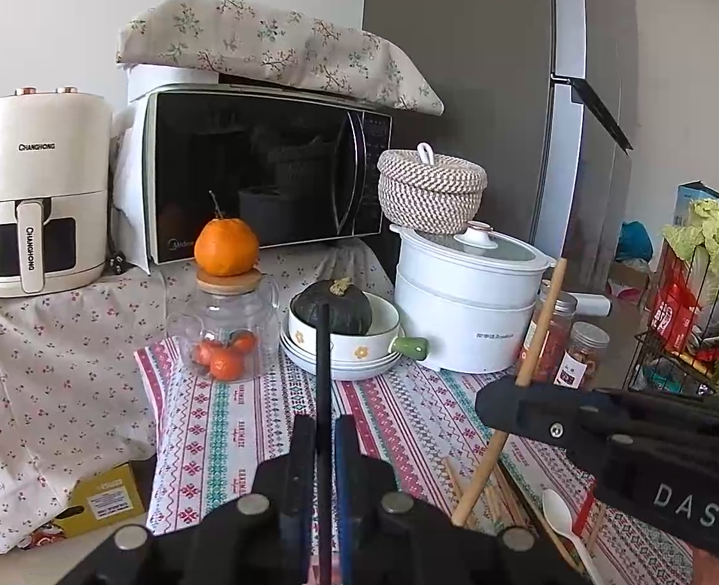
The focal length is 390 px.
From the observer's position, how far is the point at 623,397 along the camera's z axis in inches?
5.41

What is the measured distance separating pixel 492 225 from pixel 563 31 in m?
0.449

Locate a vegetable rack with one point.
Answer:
[707,309]

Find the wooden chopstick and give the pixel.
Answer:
(540, 322)

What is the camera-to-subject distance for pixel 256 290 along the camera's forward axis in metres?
0.471

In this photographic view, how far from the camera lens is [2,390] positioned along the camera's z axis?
0.371 m

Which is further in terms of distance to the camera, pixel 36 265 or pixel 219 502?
pixel 36 265

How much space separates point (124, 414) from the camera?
541 mm

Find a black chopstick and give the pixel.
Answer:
[321, 386]

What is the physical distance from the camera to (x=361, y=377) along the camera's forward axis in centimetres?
49.1

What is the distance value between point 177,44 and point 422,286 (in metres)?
0.440

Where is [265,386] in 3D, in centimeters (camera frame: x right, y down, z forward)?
(-11.5, 11.4, 46.2)

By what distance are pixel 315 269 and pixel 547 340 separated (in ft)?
1.415

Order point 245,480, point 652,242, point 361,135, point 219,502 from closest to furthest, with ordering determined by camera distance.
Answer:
1. point 219,502
2. point 245,480
3. point 361,135
4. point 652,242

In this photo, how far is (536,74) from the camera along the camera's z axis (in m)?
0.633

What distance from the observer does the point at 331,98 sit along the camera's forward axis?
59.5 centimetres

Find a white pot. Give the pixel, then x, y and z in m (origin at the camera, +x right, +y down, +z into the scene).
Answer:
(470, 303), at (0.143, 0.012, 0.492)

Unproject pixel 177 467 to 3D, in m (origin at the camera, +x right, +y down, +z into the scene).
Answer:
(-0.169, 0.162, 0.314)

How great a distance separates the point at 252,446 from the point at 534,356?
0.306 metres

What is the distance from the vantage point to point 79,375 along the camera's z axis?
1.538 feet

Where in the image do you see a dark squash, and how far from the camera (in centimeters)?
(346,308), 48.6 centimeters

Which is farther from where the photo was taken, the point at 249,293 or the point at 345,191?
the point at 345,191
